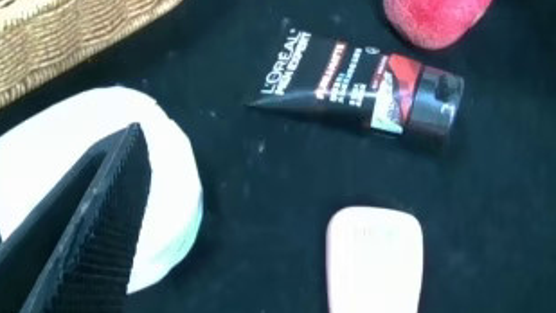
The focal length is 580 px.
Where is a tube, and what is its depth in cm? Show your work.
Position in the image: (360, 87)
Edge pixels: (270, 65), (454, 114)
Span in pixels = sqrt((454 - 270)^2 + (114 - 65)^2) = 190 px
Actual span: about 12.0 cm
Depth = focal length * actual span / span in pixels = 580 * 12.0 / 190 = 36.6 cm
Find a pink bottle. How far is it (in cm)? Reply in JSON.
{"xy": [373, 234], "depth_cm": 31.8}
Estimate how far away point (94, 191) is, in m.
0.096
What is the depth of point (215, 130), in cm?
35.2
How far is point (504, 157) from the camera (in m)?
0.399
